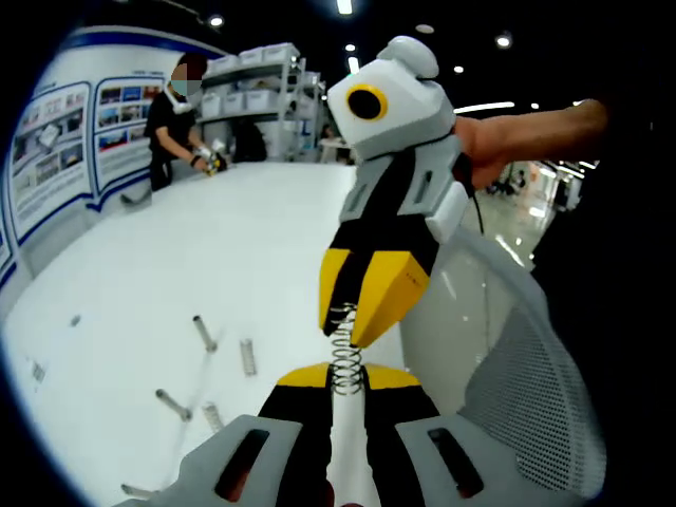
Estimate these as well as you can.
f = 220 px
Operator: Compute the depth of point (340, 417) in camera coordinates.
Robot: 19 centimetres, roughly.
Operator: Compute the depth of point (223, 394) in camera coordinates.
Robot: 19 centimetres, roughly.
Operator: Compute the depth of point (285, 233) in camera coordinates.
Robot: 54 centimetres, roughly.
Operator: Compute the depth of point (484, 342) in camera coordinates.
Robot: 22 centimetres, roughly.
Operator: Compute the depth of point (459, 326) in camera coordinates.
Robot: 25 centimetres, roughly.
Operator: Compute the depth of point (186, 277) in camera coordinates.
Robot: 35 centimetres, roughly.
